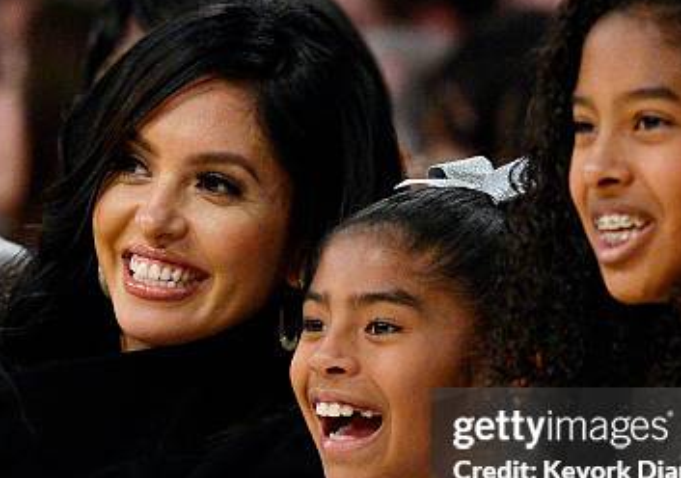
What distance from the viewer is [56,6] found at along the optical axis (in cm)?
998

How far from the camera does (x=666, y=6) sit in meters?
4.65

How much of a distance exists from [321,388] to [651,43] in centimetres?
97

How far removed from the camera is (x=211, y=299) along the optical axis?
6315 mm

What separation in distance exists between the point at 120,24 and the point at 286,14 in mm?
1883

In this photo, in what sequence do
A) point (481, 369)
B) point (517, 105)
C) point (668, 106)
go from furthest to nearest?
1. point (517, 105)
2. point (481, 369)
3. point (668, 106)

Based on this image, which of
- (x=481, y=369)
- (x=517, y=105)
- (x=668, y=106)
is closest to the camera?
(x=668, y=106)

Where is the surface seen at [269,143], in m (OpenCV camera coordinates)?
(-0.09, -0.13, 6.34)

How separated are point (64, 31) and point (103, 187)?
3419 mm

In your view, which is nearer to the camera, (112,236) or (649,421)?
(649,421)

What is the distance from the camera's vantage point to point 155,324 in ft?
20.6

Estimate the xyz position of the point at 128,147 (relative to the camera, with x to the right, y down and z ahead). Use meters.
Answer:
(-0.29, -0.12, 6.40)

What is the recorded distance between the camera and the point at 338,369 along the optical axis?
545cm

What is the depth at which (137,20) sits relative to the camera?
8.27 meters

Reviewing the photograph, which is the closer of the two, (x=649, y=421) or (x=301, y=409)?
(x=649, y=421)

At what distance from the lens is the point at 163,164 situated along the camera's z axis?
6.33 metres

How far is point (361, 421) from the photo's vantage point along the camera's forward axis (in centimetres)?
550

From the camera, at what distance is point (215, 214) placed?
6282mm

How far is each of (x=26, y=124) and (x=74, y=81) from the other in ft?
0.49

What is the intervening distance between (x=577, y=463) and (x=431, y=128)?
3915 mm

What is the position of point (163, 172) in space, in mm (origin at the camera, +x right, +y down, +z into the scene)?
(-235, -88, 6325)

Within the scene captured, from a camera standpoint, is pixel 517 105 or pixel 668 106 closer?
pixel 668 106

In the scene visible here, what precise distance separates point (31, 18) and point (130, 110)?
150 inches
